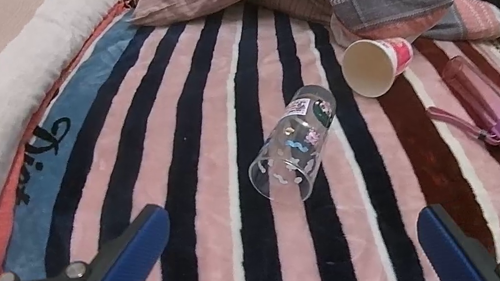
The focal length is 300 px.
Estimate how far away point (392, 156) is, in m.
0.338
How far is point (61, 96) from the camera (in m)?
0.333
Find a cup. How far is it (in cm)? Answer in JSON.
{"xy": [373, 64], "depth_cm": 39.3}
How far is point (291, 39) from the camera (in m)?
0.527
